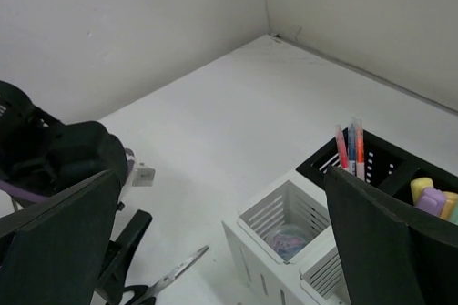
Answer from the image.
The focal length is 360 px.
Forward distance along the tool axis, fingertips to the pink highlighter @ (431,202), in m? Round it. Number only.
0.09

If I wanted my jaws lined up with the pink highlighter @ (431,202), how far would I slide sideways, in m? Round it.
0.20 to the right

Does aligning the hand with the yellow highlighter @ (419,184) involve moving right?
Yes

